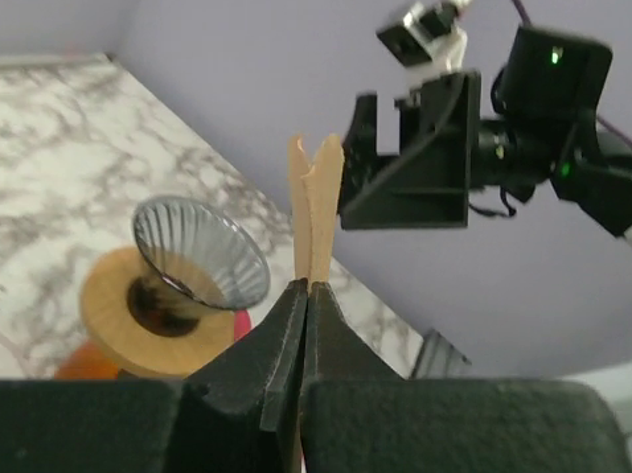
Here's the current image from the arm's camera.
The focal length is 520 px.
**Question:** How far is point (x=86, y=11) from where the picture was taken in millimeters?
**Answer:** 799 mm.

**Question:** What's the camera depth reading for point (x=464, y=151) in millimeters?
**Answer:** Roughly 326 mm from the viewpoint.

**Question:** Guess how far point (x=459, y=266) is from the lens. Give it in millimeters.
**Answer:** That's 845 mm.

**Question:** Range to point (x=409, y=251) in millimeters?
**Answer:** That's 868 mm.

**Question:** For this image, is point (x=331, y=307) less than 51 mm away from the camera?
**Answer:** No.

**Question:** How far away from the viewer does point (x=533, y=366) sit in millimeters?
**Answer:** It's 859 mm away.

**Question:** Is point (x=329, y=41) in excess of 2000 mm from the lens?
**Answer:** No.

